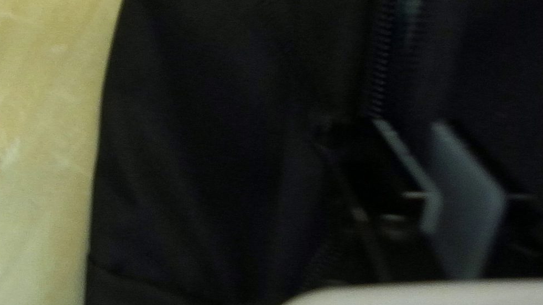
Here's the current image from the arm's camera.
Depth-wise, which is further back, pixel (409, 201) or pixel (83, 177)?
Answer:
pixel (83, 177)
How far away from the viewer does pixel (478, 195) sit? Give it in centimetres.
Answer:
12.9 centimeters
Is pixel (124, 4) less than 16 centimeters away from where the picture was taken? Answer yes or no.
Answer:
no
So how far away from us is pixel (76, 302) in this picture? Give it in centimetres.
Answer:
27.1 centimeters
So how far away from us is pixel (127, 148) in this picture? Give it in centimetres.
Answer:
24.3 centimeters
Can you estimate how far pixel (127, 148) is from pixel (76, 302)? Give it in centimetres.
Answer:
8.6 centimeters
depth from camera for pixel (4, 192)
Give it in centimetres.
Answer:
23.1 centimeters
